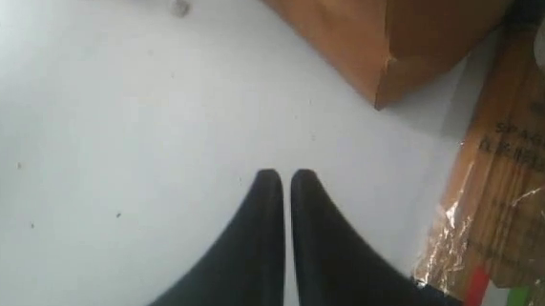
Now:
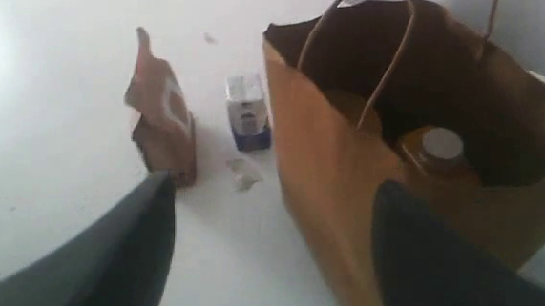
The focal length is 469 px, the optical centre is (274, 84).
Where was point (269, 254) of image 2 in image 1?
[228, 25]
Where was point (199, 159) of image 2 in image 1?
out of view
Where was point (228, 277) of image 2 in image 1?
[182, 59]
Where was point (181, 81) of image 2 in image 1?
out of view
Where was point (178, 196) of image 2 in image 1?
out of view
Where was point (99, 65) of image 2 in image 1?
out of view
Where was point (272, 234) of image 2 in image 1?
[229, 4]
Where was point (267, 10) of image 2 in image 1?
out of view
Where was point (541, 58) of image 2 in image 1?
out of view
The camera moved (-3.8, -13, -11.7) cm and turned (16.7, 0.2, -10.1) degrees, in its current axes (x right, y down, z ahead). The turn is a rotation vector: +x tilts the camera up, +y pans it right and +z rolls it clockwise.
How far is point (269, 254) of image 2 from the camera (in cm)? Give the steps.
Same point in image 1: (228, 25)
Lens distortion: small
Corrected for the turn = (228, 25) rotated by (-16.7, -0.2, 10.1) degrees = (225, 155)
Parallax in y = 155 - 254 = -99 px
Pixels from centre = 155 - 84 = 71 px
Depth = (focal length * move down - pixels from centre * move ahead) / parallax = (469 * (-13) - 71 * (-11.7)) / (-99) = (-6097 - (-830.7)) / (-99) = -5266.3 / (-99) = 53.2 cm
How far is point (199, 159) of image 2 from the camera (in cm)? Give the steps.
Same point in image 1: out of view, so can't triangulate
Depth by eye: about 63.6 cm
